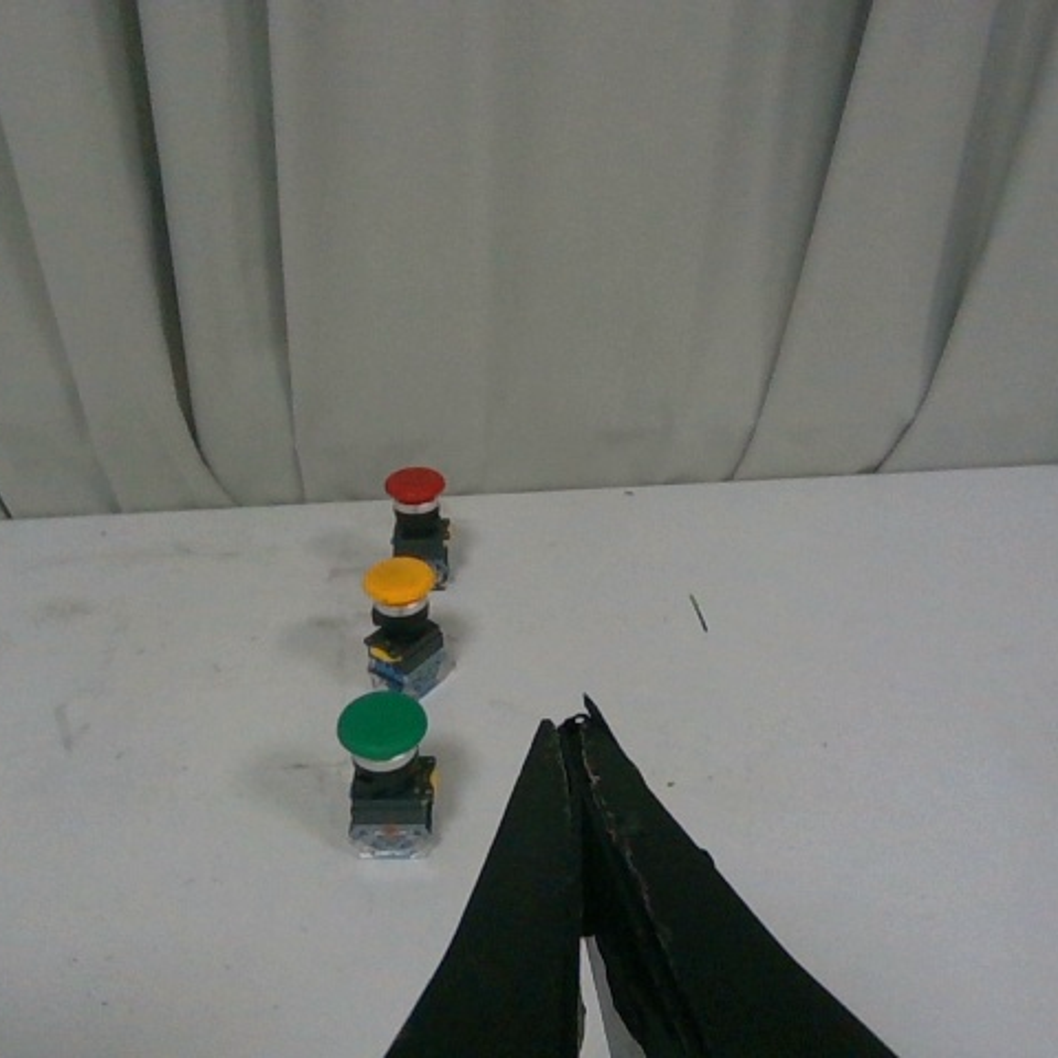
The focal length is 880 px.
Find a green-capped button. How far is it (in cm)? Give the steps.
Pixel: (384, 721)
Edges: (338, 725), (426, 725)
Apparent size = 426 - 338 = 88 px
True size: about 3.7 cm
Distance from the camera = focal length * true size / apparent size = 880 * 3.7 / 88 = 37.0 cm
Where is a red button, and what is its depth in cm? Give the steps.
Pixel: (413, 486)
Edges: (386, 486), (444, 486)
Apparent size = 444 - 386 = 58 px
True size: about 3.6 cm
Distance from the camera = focal length * true size / apparent size = 880 * 3.6 / 58 = 54.6 cm
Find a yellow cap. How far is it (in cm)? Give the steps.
Pixel: (400, 583)
Edges: (364, 581), (433, 581)
Apparent size = 433 - 364 = 69 px
True size: about 3.6 cm
Distance from the camera = focal length * true size / apparent size = 880 * 3.6 / 69 = 45.9 cm
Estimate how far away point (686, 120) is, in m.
0.521
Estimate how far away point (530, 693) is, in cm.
49.4
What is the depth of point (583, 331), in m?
0.598
